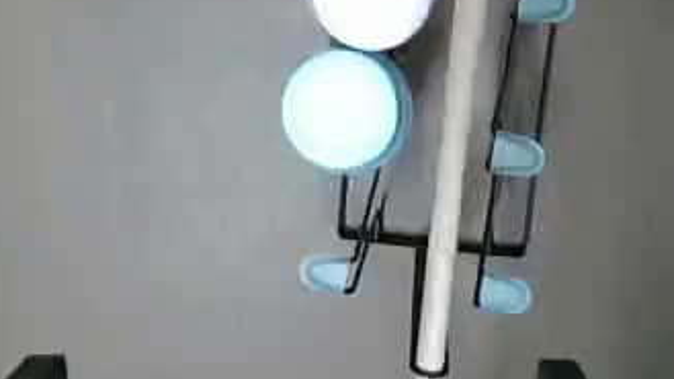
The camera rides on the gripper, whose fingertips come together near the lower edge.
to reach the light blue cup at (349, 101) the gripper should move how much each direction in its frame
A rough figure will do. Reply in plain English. The move that takes the tool tip to the light blue cup at (349, 101), in its own frame, is 4 millimetres to the right, 27 millimetres up and 229 millimetres forward.
